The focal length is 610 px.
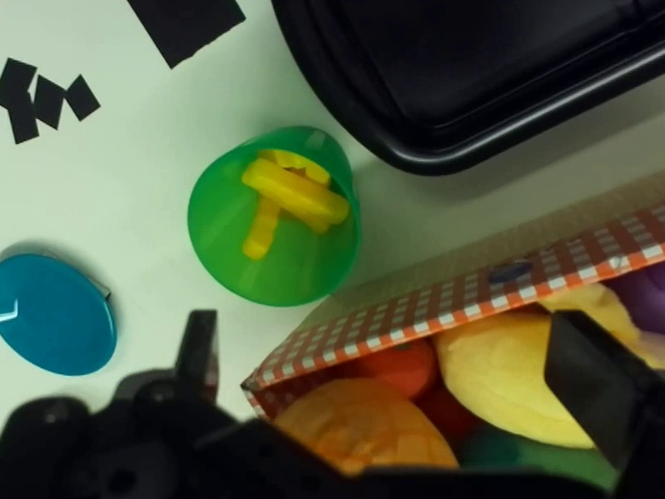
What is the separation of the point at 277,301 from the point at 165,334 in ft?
0.47

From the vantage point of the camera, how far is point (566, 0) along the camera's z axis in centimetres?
28.0

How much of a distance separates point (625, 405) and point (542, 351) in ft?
0.43

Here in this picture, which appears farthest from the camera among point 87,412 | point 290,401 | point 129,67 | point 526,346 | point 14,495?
point 129,67

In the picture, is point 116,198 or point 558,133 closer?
point 558,133

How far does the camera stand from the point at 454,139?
29.5 cm

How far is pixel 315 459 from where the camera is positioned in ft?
0.30

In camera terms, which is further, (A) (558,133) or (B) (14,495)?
(A) (558,133)

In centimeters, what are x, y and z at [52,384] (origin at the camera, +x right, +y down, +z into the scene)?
(-21.3, 10.3, 44.3)

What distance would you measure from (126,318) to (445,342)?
0.742 ft

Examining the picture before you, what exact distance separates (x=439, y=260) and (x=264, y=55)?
142mm

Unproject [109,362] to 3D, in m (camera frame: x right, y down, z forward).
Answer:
(-0.160, 0.082, 0.423)

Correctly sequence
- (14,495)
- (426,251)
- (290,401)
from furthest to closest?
1. (426,251)
2. (290,401)
3. (14,495)

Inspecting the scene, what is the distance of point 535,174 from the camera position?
0.32 meters

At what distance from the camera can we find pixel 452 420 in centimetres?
31.4

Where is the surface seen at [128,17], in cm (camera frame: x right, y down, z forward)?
(-10.6, -12.1, 30.8)

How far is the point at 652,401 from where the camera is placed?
4.74 inches

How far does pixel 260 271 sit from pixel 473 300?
10.7 centimetres

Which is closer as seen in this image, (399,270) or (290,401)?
(290,401)

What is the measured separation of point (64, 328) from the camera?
0.41 metres

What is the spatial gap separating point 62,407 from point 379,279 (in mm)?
261

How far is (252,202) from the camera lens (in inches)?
12.53

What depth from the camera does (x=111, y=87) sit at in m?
0.33
